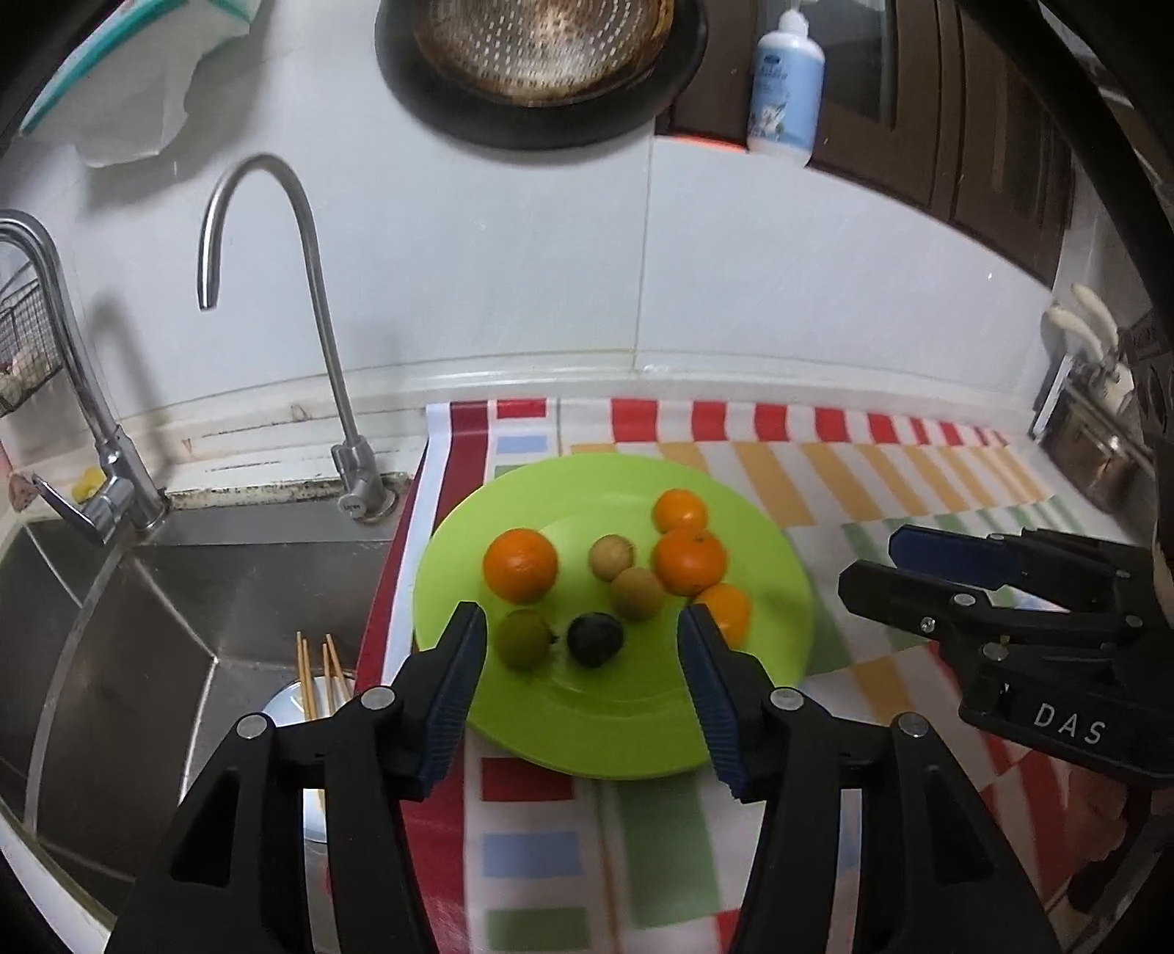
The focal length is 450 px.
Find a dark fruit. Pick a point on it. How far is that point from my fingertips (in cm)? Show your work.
Where the fingertips would meet: at (581, 615), depth ≈ 13.1 cm
Dark fruit: at (596, 634), depth ≈ 20.4 cm
Ahead = object depth − fingertip depth = 20.4 − 13.1 = 7.3 cm
Right of the fingertips ≈ 0.7 cm
Down from the fingertips ≈ 2.9 cm
Distance = √(ahead² + right² + down²) = √(7.3² + 0.7² + 2.9²) = 7.9 cm
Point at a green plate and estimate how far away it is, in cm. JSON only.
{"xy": [617, 720], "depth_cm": 18.6}
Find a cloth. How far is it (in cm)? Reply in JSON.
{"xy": [527, 856], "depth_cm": 14.3}
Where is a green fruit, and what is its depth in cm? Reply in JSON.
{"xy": [523, 637], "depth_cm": 20.2}
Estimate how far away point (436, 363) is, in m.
0.355
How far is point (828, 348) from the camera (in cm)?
38.2
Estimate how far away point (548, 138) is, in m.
0.234
